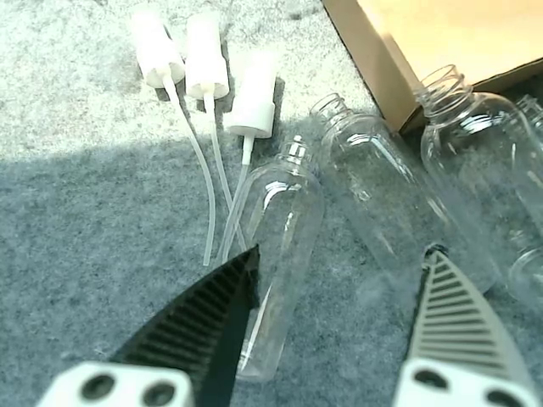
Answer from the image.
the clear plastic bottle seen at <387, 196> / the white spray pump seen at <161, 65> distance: 13.8 centimetres
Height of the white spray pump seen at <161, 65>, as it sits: 1.6 centimetres
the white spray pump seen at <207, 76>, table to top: 1.8 centimetres
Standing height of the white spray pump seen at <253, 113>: 1.8 centimetres
